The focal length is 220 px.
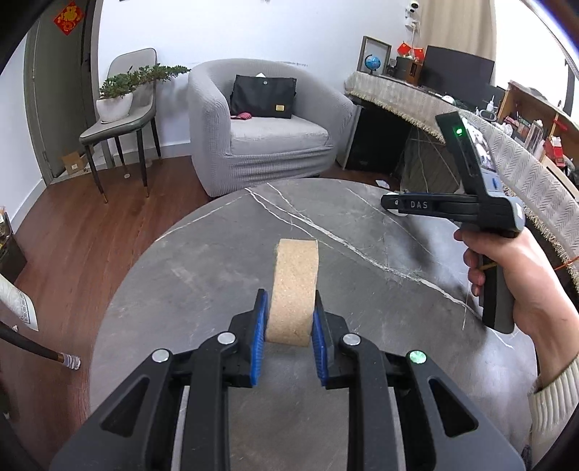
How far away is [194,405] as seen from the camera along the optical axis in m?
0.04

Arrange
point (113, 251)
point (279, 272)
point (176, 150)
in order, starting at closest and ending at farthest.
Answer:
1. point (279, 272)
2. point (113, 251)
3. point (176, 150)

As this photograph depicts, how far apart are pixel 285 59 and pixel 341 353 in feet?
5.07

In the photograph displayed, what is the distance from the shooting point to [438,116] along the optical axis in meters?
0.15

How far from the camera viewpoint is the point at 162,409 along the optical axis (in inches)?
1.69

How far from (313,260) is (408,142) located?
67.13 inches

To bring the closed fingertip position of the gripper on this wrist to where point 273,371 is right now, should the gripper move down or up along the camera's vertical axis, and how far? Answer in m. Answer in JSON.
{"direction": "down", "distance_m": 0.050}

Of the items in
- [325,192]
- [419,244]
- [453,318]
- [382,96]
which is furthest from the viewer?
[382,96]

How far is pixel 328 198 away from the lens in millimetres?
267

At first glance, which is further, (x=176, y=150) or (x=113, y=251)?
(x=176, y=150)

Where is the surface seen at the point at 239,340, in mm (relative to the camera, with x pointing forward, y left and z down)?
(78, 19, 38)

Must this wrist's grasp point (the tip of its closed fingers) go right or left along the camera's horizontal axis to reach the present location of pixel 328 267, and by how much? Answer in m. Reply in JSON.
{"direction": "right", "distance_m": 0.036}

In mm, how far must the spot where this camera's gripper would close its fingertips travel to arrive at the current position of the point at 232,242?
89

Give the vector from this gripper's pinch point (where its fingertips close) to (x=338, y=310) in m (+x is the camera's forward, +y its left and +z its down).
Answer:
(0.033, -0.040, 0.020)

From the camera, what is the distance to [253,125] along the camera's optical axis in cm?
88.3

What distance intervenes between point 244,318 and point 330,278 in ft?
0.35

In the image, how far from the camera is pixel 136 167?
1.24 m

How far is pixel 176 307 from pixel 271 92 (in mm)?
1131

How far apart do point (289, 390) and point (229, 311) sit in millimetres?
70

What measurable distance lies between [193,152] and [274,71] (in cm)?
62.7

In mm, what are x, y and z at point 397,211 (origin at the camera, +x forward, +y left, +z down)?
(262, -142, -37)

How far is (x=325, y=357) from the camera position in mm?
70

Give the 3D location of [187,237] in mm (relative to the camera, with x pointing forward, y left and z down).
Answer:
(194, 94, -2)

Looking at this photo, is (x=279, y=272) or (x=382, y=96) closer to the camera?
(x=279, y=272)

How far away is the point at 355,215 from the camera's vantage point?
9.93 inches

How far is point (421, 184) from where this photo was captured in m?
1.32

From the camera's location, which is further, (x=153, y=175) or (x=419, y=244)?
(x=153, y=175)
